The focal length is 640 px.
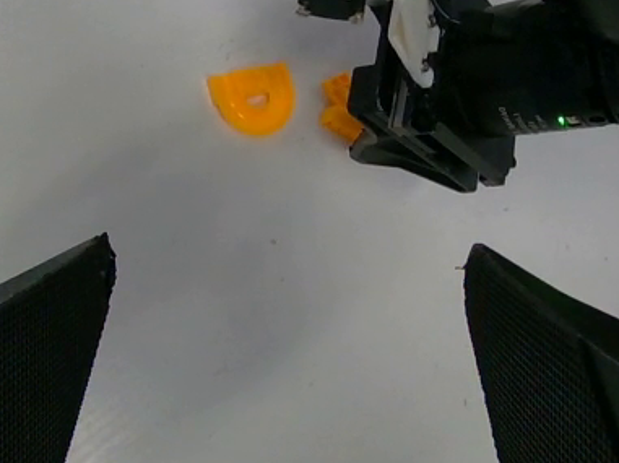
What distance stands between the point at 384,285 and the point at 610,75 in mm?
215

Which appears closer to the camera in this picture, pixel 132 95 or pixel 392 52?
pixel 392 52

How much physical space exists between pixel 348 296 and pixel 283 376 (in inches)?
2.44

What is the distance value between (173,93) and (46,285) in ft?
0.809

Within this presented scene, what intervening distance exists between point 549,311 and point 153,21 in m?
0.296

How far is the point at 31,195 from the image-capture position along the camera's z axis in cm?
31.2

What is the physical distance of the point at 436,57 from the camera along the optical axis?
0.828 feet

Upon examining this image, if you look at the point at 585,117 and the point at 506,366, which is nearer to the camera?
the point at 506,366

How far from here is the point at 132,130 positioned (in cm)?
33.4

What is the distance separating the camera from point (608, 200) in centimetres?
51.1

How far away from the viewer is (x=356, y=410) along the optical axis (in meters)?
0.399

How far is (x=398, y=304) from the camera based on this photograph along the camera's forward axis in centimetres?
41.5

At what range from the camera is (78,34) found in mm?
322

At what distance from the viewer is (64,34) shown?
0.318 metres

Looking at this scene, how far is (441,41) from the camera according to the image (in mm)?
256

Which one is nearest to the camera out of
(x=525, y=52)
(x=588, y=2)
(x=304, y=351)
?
(x=588, y=2)

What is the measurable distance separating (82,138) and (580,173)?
0.373 m

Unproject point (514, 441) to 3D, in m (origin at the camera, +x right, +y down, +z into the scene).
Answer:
(0.036, 0.037, 0.115)

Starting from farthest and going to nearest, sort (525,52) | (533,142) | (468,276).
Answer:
(533,142) > (525,52) > (468,276)

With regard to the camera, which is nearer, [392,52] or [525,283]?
[525,283]

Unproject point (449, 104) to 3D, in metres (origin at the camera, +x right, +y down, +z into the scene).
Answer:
(0.058, -0.052, 0.259)

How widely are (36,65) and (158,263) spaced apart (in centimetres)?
11.9

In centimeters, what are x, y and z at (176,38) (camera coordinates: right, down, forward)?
(-7.4, -10.7, 34.5)
